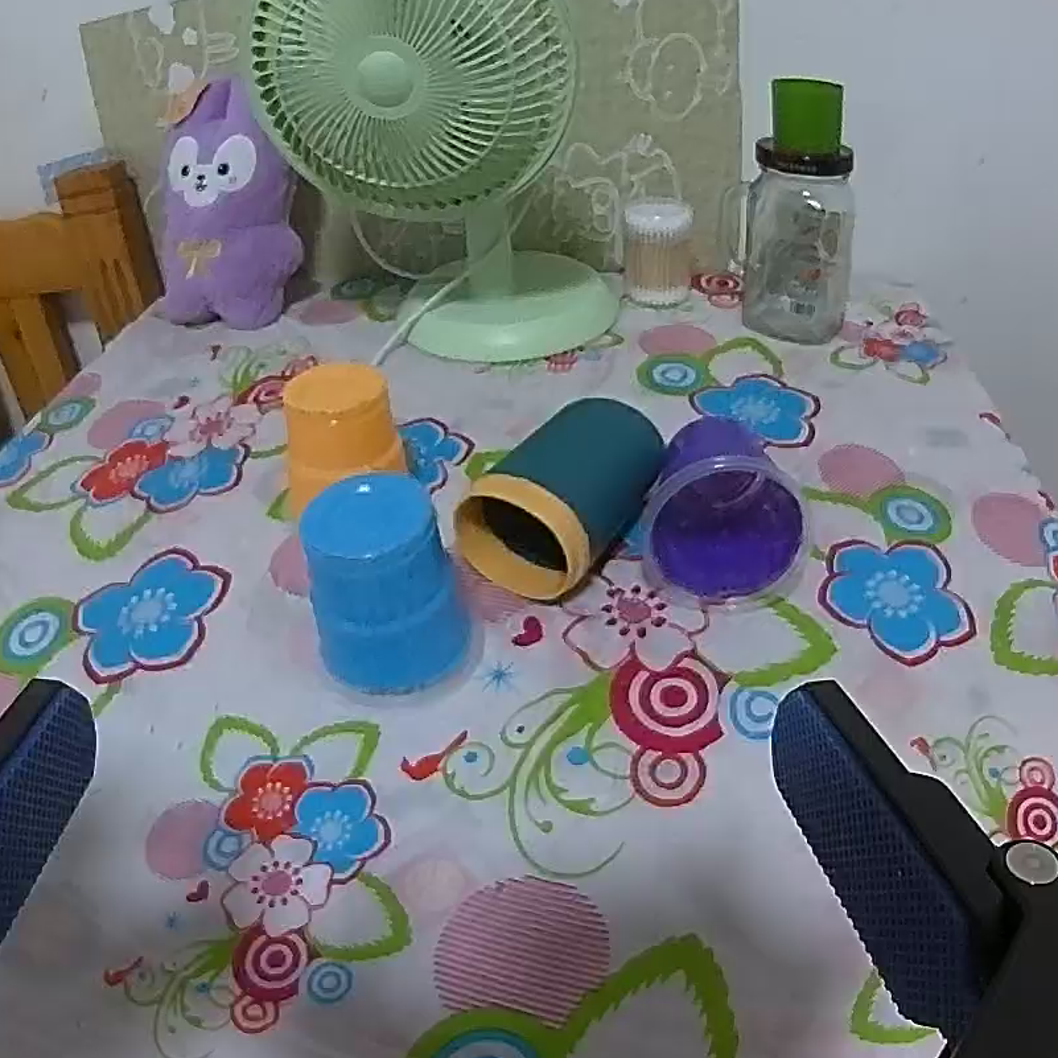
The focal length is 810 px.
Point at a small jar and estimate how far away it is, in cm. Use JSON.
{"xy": [795, 268], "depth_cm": 52.5}
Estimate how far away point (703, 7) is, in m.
0.557
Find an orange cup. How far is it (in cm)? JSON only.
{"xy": [341, 429], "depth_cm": 39.2}
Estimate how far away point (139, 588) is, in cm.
41.5
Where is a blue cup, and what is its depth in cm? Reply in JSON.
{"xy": [391, 621], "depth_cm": 31.4}
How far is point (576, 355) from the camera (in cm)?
57.2
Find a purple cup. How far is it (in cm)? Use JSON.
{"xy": [721, 526], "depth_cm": 36.0}
